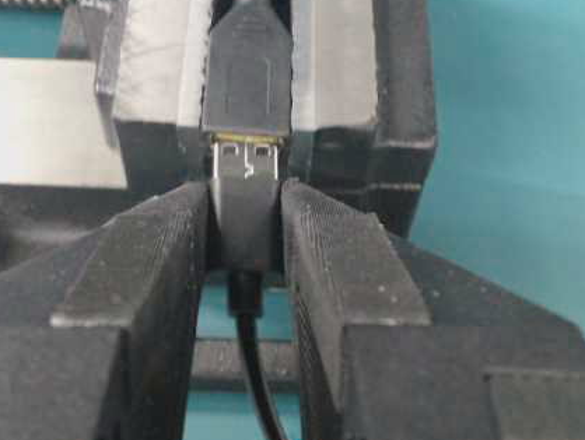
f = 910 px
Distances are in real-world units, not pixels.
straight-line distance point (x=294, y=44) to point (x=224, y=121)	2.7 cm
straight-line distance point (x=191, y=152) to point (x=517, y=219)	10.3 cm
straight-line distance point (x=18, y=241) to point (x=469, y=7)	16.3 cm
distance camera to point (x=294, y=44)	19.8 cm
distance from camera to point (x=224, y=121)	18.3 cm
sensor-to-point (x=18, y=241) distance	22.2 cm
deeper of point (x=517, y=219) and point (x=469, y=7)	Point (x=469, y=7)
camera range to point (x=66, y=366)	8.1 cm
